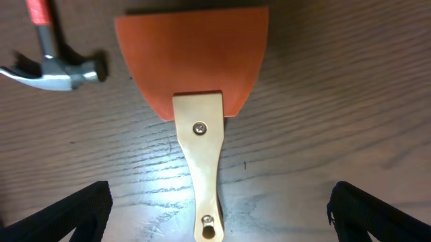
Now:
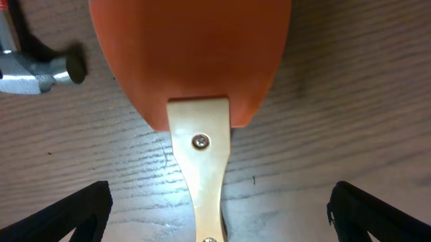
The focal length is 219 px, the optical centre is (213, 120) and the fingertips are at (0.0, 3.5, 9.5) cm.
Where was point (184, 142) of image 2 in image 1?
[186, 130]
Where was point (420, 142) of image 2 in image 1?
[381, 130]
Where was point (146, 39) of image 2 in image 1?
[158, 47]
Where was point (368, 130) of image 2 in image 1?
[337, 120]
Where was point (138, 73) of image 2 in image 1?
[151, 73]
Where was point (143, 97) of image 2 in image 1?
[155, 92]
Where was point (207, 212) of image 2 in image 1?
[205, 192]
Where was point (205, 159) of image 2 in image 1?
[204, 143]
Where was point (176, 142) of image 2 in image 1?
[180, 129]
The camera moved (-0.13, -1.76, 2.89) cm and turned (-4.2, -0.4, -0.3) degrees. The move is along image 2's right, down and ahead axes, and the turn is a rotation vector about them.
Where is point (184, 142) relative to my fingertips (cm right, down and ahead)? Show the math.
Same point in image 1: (186, 130)
Lens distortion: small
Corrected for the turn = (186, 130) rotated by (4.2, 0.4, 0.3) degrees = (188, 114)
Disparity in y = 114 − 142 = -28 px
Pixels from centre = 114 − 120 = -6 px
Depth = (focal length × move down − pixels from centre × move ahead) ÷ disparity = (219 × (-1.76) − (-6) × 2.89) ÷ (-28) = (-385.44 − (-17.34)) ÷ (-28) = -368.1 ÷ (-28) = 13.1 cm
Right of the camera = (x − centre x) × depth ÷ focal length = (184 − 213) × 13.1 ÷ 219 = -1.7 cm
Down from the camera = (y − centre y) × depth ÷ focal length = (142 − 120) × 13.1 ÷ 219 = 1.3 cm
From the fingertips = (right, down, depth) − fingertips = (-1.7, 1.3, 13.1) − (0.0, 3.5, 9.5) = (-1.7, -2.2, 3.6) cm
Between the fingers? no
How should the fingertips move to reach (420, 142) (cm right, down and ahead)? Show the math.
Same point in image 1: (381, 130)
Lens distortion: small
Corrected for the turn = (381, 130) rotated by (4.2, 0.4, 0.3) degrees = (383, 115)
Disparity in x = 383 − 420 = -37 px
Pixels from centre = 383 − 213 = 170 px
Depth = (focal length × move right − pixels from centre × move ahead) ÷ disparity = (219 × (-0.13) − 170 × 2.89) ÷ (-37) = (-28.47 − 491.3) ÷ (-37) = -519.77 ÷ (-37) = 14.0 cm
Right of the camera ≈ 13.4 cm
Down from the camera ≈ 1.4 cm
From the fingertips = (right, down, depth) − fingertips = (13.4, 1.4, 14.0) − (0.0, 3.5, 9.5) = (13.4, -2.1, 4.5) cm
Between the fingers? no
